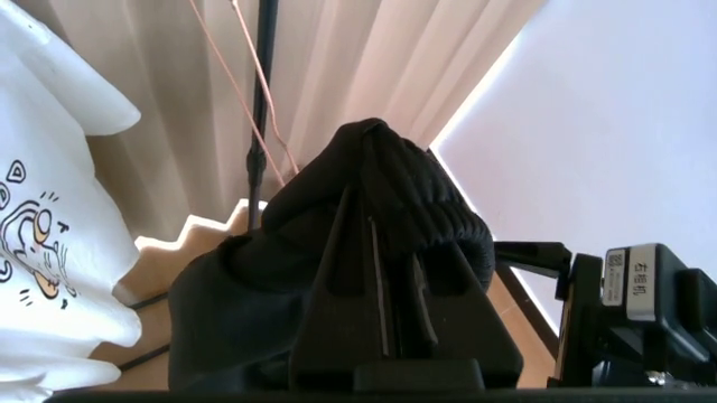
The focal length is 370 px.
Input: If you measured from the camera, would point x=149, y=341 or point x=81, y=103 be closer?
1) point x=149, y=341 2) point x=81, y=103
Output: 2
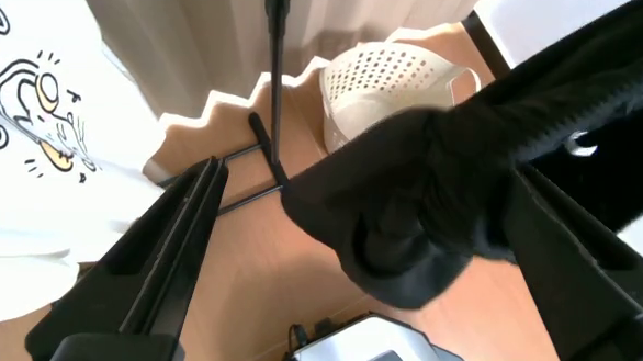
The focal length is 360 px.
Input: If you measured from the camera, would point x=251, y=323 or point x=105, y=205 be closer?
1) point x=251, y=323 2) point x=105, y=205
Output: 2
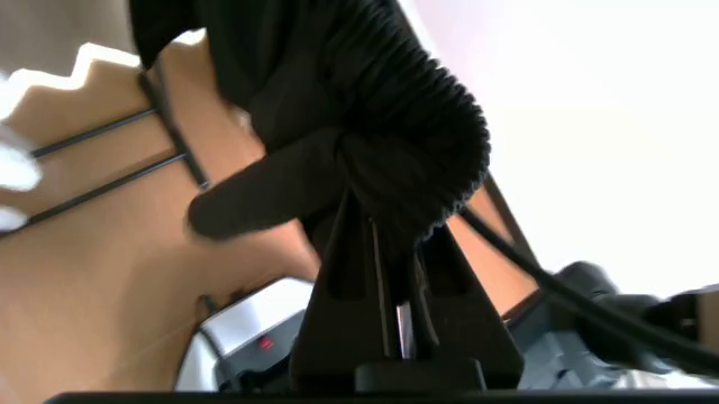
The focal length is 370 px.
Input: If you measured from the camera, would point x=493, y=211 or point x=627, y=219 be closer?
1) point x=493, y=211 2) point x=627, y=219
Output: 2
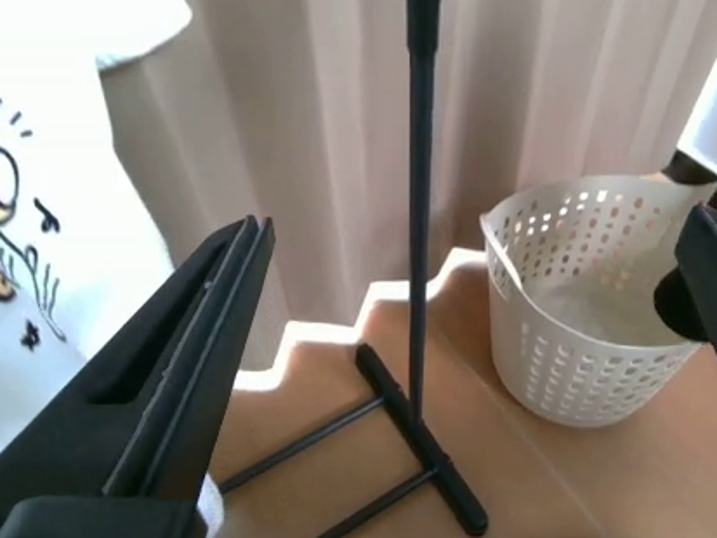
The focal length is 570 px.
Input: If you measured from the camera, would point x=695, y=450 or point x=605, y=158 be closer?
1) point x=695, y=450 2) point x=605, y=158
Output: 1
